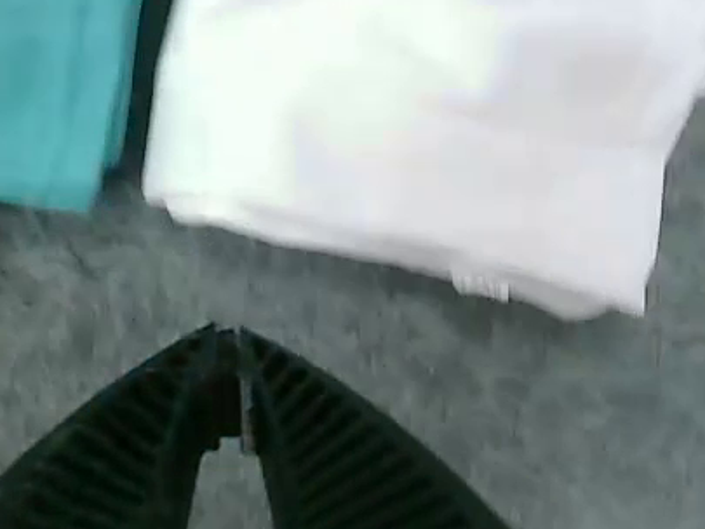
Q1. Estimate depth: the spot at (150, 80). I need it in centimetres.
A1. 22.2 cm

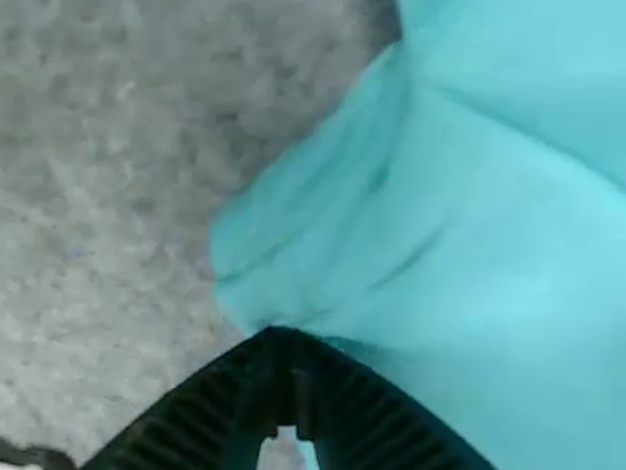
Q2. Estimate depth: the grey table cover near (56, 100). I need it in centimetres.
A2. 10.9 cm

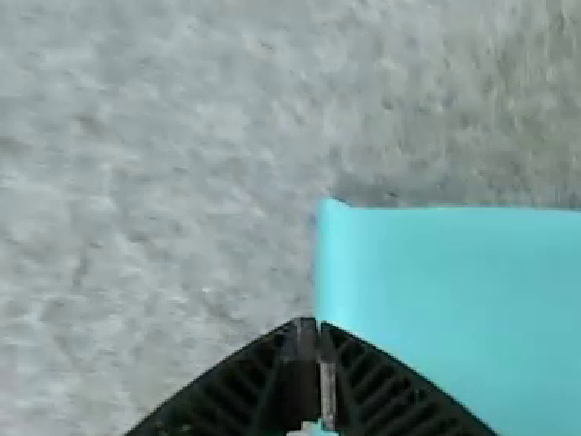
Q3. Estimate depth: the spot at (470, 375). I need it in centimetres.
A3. 18.9 cm

